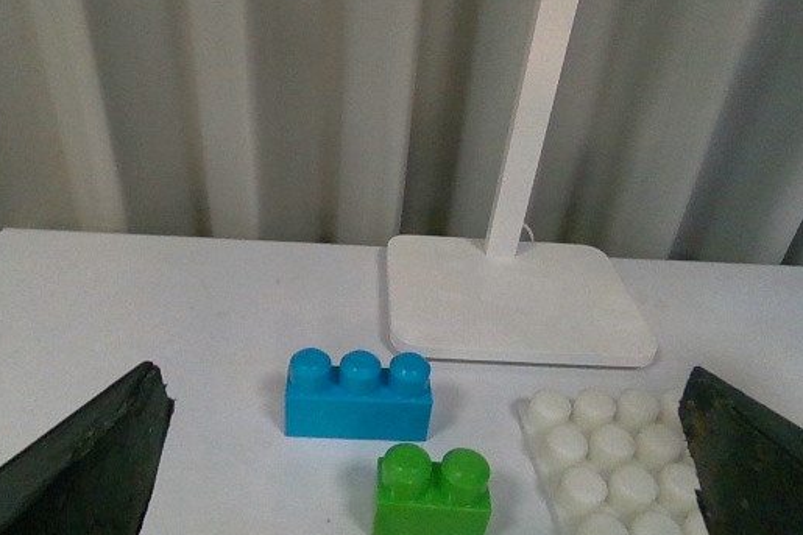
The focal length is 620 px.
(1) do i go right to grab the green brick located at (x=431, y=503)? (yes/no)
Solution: yes
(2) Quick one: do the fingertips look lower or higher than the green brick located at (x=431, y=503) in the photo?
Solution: higher
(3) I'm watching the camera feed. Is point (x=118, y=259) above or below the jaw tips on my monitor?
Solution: above
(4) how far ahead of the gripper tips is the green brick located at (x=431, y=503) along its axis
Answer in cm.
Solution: 15.4
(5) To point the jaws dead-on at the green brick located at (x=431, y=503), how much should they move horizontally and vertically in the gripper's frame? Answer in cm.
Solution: right 3.0 and down 21.6
